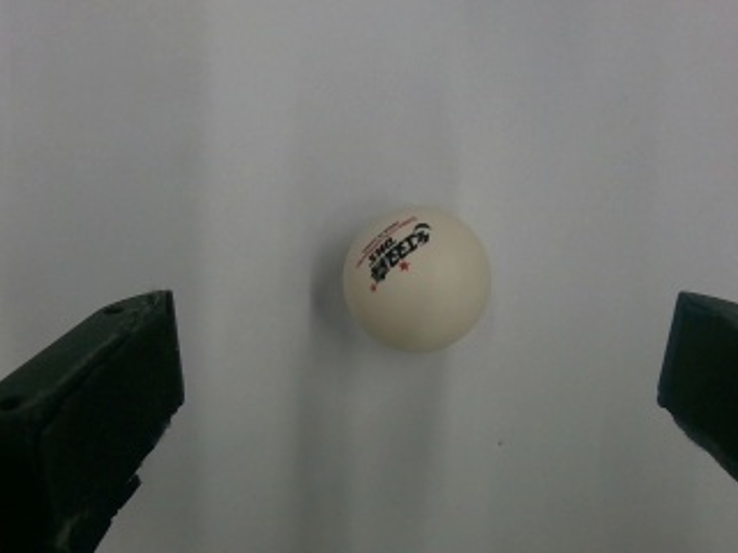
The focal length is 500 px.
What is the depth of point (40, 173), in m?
0.15
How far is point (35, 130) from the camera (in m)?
0.15
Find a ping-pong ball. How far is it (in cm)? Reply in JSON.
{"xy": [413, 270], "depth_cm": 12.2}
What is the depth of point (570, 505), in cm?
17.2
